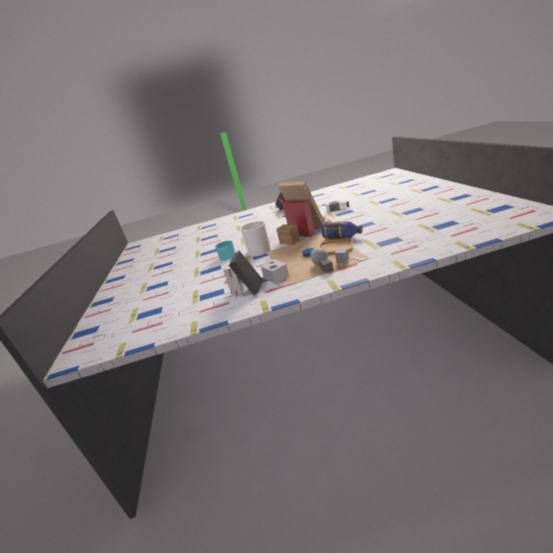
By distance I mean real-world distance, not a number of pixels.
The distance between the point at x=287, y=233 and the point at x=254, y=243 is 14 centimetres.
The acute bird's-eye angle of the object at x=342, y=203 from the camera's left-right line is 12°.
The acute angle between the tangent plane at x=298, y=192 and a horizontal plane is 69°.
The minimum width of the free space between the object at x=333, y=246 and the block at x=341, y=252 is 4 centimetres.
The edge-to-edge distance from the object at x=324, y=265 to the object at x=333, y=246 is 9 centimetres.
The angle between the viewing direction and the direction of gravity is 64°.
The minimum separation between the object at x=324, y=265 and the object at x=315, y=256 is 1 centimetre.
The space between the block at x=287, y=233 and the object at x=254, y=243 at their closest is 4 centimetres.
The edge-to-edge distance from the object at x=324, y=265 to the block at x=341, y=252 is 3 centimetres.
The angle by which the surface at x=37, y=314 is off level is 90°.
